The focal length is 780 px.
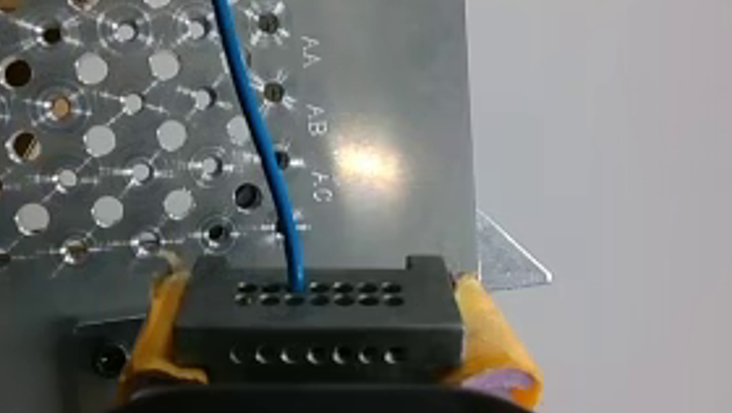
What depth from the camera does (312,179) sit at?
23.3cm

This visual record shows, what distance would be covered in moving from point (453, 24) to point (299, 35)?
48 mm

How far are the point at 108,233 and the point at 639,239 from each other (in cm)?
18.1

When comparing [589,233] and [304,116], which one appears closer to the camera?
[304,116]

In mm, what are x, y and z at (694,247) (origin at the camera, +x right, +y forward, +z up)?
(117, 292, -14)

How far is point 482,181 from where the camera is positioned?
0.263 metres

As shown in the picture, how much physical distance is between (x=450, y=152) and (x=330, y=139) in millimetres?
39

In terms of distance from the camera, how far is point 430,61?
0.790ft

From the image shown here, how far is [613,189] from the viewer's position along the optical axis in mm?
279

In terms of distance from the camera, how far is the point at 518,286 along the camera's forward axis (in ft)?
0.894

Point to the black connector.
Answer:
[317,320]

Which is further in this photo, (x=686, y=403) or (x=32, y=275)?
(x=686, y=403)

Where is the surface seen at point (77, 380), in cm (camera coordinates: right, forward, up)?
(-8.1, 21.8, -4.9)

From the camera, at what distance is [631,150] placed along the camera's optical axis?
0.915ft

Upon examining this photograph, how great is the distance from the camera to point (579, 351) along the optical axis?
28.3 centimetres

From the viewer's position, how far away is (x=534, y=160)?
268 millimetres

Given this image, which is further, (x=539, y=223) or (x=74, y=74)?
(x=539, y=223)

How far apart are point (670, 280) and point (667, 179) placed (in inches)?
1.45
